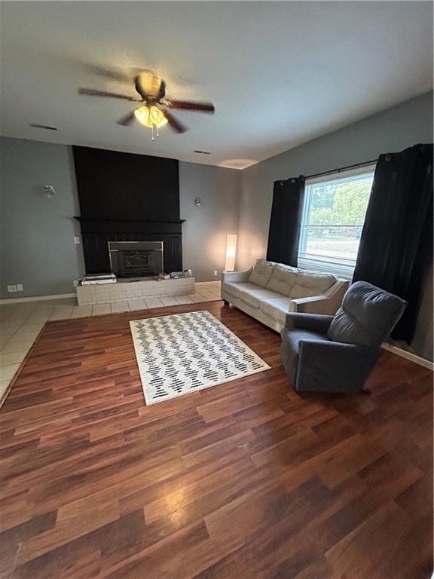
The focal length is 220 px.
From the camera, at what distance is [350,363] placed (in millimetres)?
1822

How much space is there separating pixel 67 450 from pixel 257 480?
1209mm

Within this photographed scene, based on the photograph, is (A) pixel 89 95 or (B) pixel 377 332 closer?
(B) pixel 377 332

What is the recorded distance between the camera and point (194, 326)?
3221mm

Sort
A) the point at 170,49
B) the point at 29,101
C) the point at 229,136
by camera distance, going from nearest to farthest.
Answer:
the point at 170,49 → the point at 29,101 → the point at 229,136

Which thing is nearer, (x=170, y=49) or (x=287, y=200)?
(x=170, y=49)

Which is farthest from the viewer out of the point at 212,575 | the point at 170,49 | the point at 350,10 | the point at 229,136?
the point at 229,136

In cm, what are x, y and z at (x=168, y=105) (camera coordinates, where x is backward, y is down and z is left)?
(-210, -172, 46)

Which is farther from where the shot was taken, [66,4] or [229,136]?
[229,136]

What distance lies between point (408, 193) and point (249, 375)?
2502mm

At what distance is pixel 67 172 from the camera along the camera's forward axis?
3.96 m

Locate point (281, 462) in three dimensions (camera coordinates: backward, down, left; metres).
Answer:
(-1.40, 1.08, -0.40)

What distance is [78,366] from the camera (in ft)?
7.48

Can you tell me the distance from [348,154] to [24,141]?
4931 mm

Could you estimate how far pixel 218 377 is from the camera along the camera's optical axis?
215cm

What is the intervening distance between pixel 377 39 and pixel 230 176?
3.75 meters

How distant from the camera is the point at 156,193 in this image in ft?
15.0

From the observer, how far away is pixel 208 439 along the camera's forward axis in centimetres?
155

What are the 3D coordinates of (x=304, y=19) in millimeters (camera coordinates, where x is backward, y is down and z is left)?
(-1457, -1755, -565)

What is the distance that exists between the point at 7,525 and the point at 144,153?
16.1 feet

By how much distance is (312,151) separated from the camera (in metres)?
3.48

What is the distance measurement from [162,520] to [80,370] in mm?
1581

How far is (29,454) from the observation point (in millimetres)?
1414
